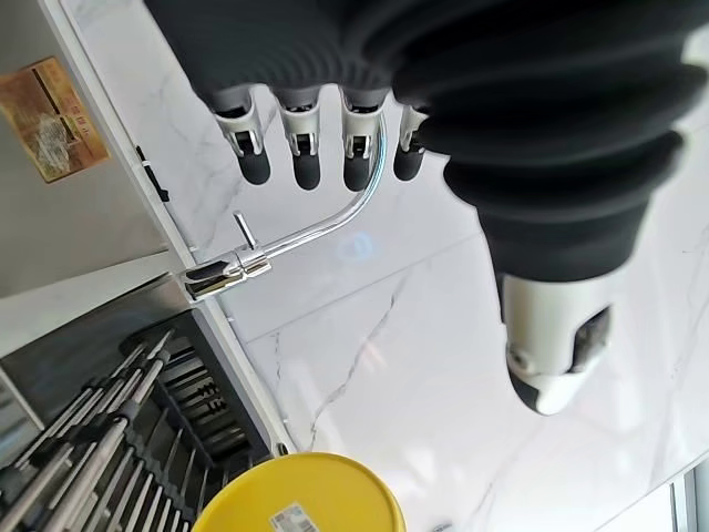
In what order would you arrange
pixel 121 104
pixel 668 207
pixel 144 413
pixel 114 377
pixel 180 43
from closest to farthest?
pixel 180 43, pixel 114 377, pixel 144 413, pixel 121 104, pixel 668 207

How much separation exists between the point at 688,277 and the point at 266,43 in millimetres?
1020

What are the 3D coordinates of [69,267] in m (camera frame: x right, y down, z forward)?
(-0.314, -0.020, 0.374)

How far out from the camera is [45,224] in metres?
0.37

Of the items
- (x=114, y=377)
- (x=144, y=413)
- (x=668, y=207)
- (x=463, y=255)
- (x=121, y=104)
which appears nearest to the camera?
(x=114, y=377)

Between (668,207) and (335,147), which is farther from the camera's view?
(668,207)

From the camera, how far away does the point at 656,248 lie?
73.2 cm

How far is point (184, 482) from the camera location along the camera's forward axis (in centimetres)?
36.6

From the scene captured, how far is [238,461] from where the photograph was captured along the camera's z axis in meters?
0.40

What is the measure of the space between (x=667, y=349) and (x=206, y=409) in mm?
938

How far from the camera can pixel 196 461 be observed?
0.39 m

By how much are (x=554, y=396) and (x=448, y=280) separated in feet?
1.83

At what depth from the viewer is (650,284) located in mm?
739

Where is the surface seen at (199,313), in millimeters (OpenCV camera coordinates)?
(-179, 30, 383)

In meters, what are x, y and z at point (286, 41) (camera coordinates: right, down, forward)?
(-0.013, -0.042, 0.060)

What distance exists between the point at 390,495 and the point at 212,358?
22.5 cm

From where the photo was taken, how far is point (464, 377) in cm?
66.1

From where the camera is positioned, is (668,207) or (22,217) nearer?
(22,217)

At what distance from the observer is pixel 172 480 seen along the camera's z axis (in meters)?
0.36

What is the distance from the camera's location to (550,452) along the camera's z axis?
2.414ft

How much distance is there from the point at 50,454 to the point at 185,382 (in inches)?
8.60

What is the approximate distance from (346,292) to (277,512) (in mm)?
339

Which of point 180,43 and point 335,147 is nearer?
point 180,43
